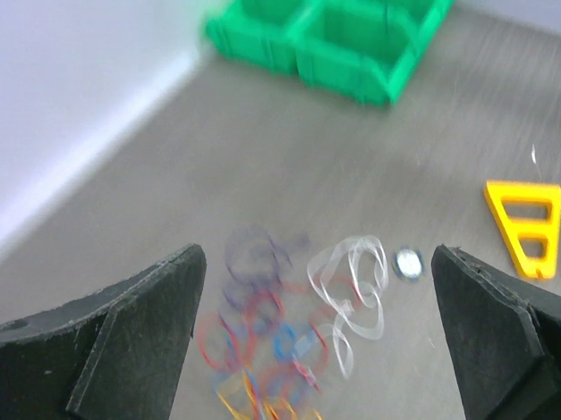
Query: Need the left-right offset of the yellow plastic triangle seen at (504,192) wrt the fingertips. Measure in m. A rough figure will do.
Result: 0.23 m to the right
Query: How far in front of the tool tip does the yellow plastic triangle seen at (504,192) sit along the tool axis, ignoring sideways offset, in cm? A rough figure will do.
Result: 25 cm
